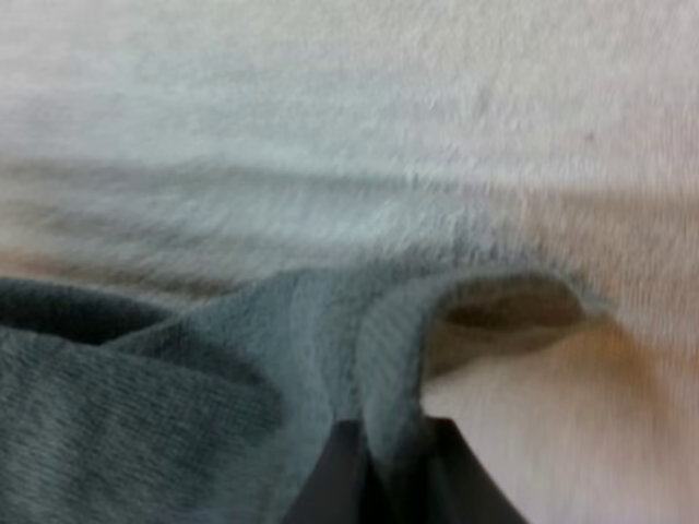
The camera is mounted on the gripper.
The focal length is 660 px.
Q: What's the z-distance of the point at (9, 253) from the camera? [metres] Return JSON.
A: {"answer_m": 0.438}
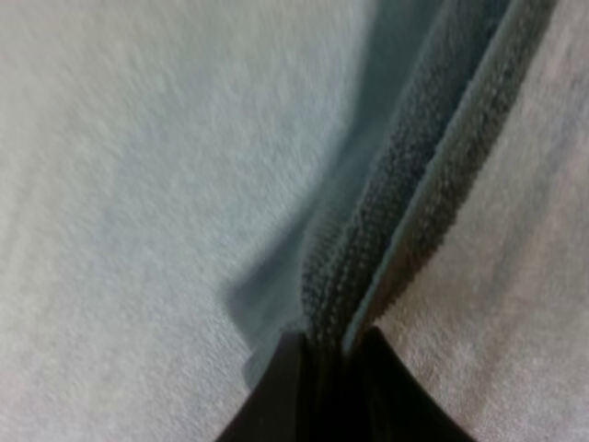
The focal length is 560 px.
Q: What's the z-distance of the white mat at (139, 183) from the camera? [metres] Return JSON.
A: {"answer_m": 0.428}
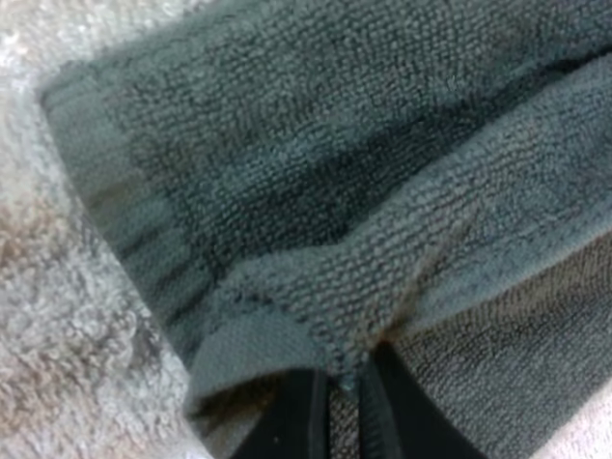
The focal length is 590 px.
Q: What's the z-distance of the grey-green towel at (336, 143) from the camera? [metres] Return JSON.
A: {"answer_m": 0.104}
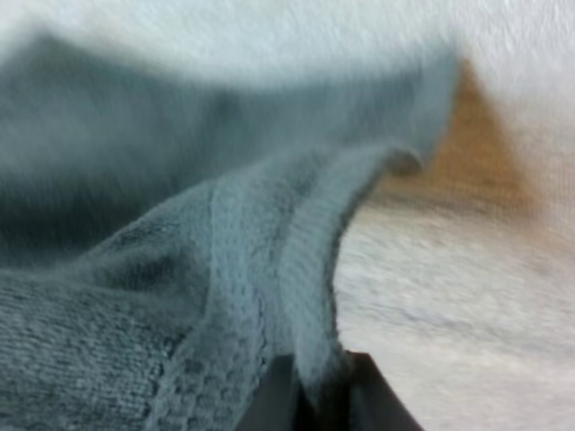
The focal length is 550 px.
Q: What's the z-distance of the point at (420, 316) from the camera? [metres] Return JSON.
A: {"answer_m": 0.338}
